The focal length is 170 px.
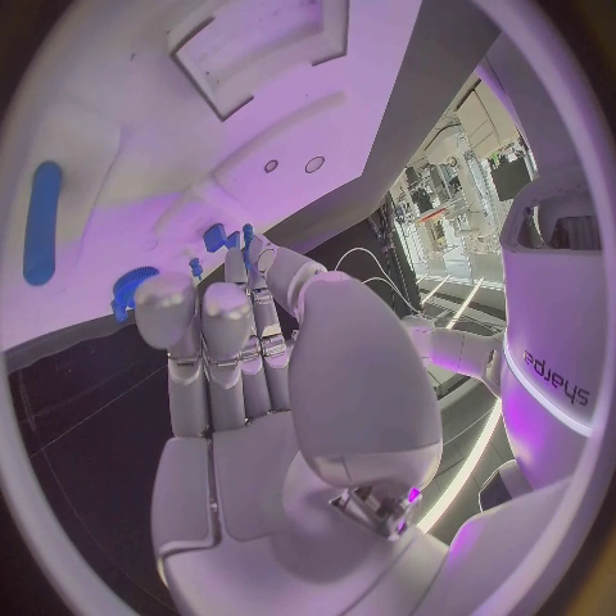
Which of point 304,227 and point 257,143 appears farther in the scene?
point 304,227

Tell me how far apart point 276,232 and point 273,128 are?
0.195m

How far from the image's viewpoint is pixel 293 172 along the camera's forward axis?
15.3cm

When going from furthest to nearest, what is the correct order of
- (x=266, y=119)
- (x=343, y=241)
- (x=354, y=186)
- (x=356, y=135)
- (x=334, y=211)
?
(x=343, y=241), (x=334, y=211), (x=354, y=186), (x=356, y=135), (x=266, y=119)

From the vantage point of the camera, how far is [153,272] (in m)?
0.156

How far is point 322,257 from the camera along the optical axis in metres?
0.645

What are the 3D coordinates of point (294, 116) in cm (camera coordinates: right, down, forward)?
(-0.5, -10.5, 9.1)

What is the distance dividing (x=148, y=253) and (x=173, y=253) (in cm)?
3.2

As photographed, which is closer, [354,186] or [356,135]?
[356,135]

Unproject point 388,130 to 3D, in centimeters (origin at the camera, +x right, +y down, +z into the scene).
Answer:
(10.2, -16.7, 14.7)

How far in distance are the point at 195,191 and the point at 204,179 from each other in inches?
0.48

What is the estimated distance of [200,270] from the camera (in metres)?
0.187

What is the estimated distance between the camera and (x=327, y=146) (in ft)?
0.454

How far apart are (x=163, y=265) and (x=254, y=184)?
0.133m

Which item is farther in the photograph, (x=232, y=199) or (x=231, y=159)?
(x=232, y=199)

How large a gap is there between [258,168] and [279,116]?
0.144 ft

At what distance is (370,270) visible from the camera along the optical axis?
2.155ft

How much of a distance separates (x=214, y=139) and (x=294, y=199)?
13.8 cm

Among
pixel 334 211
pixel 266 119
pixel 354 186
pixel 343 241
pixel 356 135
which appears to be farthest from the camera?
pixel 343 241

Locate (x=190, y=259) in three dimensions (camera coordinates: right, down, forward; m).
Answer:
(-0.144, -0.049, 0.194)

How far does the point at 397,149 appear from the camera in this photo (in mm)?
198

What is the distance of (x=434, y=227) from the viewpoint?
2.502 meters

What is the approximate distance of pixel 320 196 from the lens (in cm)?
24.3
